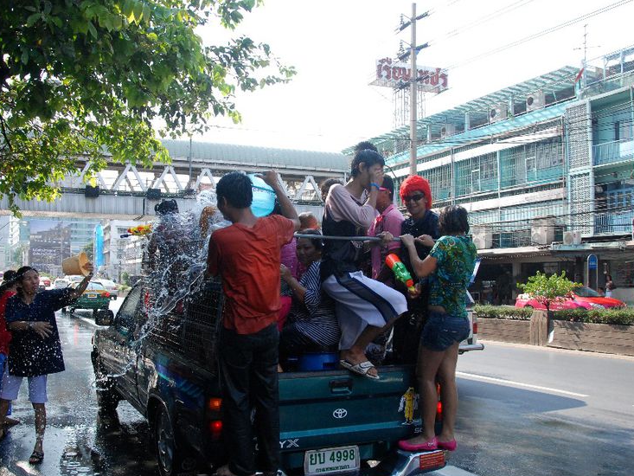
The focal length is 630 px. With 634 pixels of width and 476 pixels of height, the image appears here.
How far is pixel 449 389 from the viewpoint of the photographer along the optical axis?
4630 mm

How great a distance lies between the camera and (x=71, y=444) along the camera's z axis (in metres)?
6.11

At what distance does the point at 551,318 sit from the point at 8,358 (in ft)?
46.8

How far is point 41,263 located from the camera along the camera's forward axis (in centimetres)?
4456

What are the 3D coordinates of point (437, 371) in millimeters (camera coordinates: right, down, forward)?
(866, 968, 4589)

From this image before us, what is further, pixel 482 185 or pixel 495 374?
pixel 482 185

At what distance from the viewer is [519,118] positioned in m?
33.2

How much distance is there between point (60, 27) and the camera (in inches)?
204

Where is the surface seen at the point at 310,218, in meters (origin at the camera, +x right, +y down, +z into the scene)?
(-0.06, -0.17, 5.47)

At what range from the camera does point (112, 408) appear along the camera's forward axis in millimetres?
7420

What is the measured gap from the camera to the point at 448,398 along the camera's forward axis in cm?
465

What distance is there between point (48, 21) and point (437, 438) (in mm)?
4556

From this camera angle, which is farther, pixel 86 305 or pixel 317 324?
pixel 86 305

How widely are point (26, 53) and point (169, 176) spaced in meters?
24.9

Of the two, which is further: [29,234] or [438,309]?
[29,234]

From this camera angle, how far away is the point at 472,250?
4576 millimetres

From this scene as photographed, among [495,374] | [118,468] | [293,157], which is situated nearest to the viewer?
[118,468]

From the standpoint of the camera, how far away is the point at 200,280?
4.48 m

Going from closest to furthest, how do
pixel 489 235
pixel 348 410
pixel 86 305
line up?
pixel 348 410, pixel 86 305, pixel 489 235

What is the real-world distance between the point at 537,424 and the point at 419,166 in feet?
114

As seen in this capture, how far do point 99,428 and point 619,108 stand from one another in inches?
1156

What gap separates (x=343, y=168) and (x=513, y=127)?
1029cm

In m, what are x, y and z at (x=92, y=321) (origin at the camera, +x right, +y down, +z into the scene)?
(-7.82, 2.91, 21.29)
